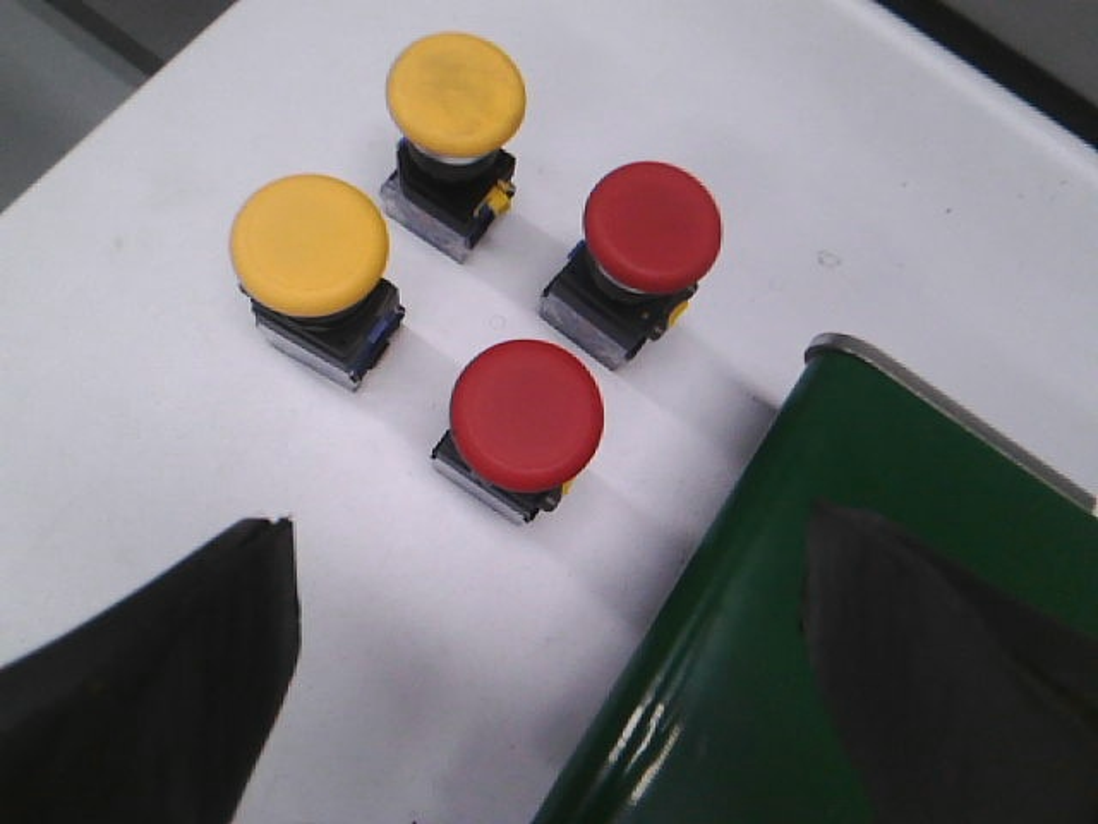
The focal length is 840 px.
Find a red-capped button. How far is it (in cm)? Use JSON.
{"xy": [524, 402], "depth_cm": 20.7}
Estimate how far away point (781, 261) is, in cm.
31.5
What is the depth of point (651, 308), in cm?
25.9
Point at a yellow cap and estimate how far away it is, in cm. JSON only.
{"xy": [455, 90], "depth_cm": 23.0}
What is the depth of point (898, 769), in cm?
9.4
